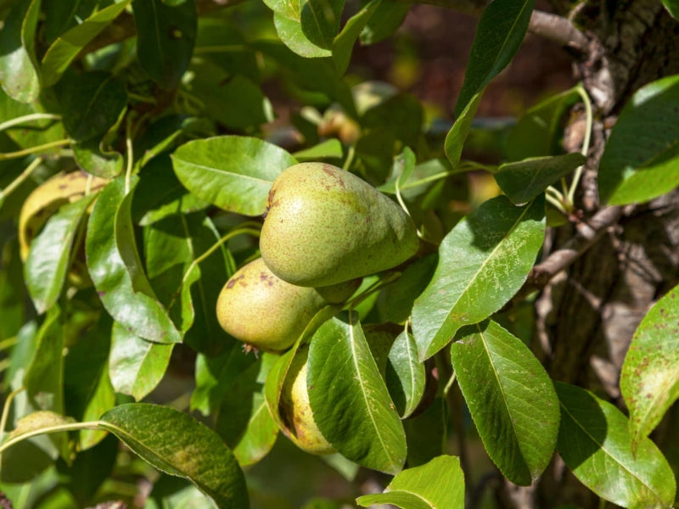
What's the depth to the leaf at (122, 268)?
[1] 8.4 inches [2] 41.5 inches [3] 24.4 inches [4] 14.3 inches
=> [3]
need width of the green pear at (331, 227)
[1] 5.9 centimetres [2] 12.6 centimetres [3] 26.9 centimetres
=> [1]
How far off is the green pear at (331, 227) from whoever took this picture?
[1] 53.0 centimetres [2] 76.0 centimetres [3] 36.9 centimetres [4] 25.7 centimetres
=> [1]
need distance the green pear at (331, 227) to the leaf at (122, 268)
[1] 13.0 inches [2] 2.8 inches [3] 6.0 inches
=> [3]
